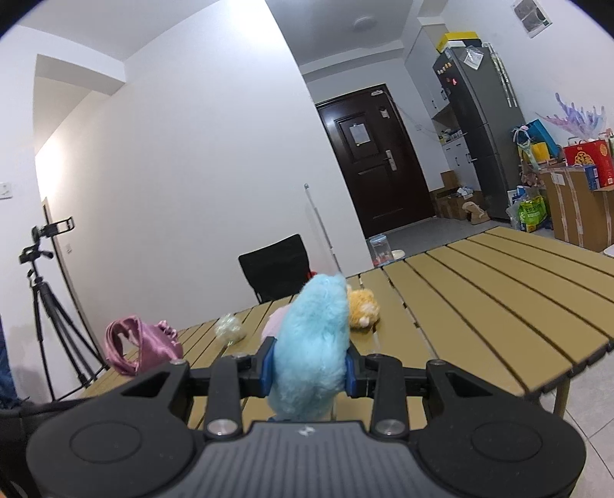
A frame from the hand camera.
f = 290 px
A string stretched from the surface at column 504, row 226 to the surface at column 497, row 345 would measure 8.7 ft.
The vector from the surface at column 78, row 200 to the surface at column 127, row 223 has a length of 2.5 ft.
The additional distance from the camera to the surface at column 376, row 210, beyond the surface at column 307, row 349, is 12.7 ft.
The distance from the camera to the surface at column 475, row 187 is 10.1 ft.
The camera depth at the surface at column 497, row 345 is 0.8 ft.
The actual distance between the surface at column 376, row 210 and the surface at column 307, row 349 is close to 13.5 ft.
